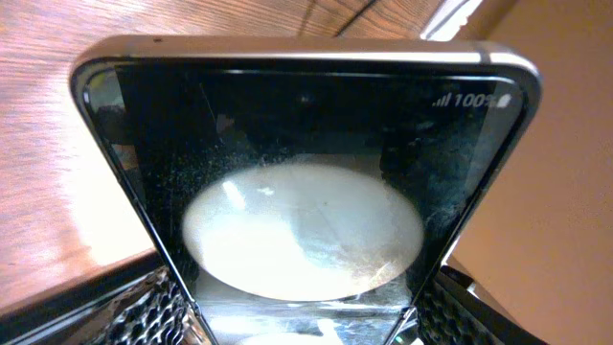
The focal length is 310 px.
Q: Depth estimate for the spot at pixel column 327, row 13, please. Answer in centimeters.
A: Approx. 26.7 cm
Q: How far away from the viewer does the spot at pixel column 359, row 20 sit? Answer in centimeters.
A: Approx. 30.9 cm
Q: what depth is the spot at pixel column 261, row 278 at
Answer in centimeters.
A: Approx. 8.7 cm
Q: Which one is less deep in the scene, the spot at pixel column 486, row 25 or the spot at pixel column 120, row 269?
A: The spot at pixel column 120, row 269
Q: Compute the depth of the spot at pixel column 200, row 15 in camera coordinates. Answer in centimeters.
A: Approx. 18.8 cm
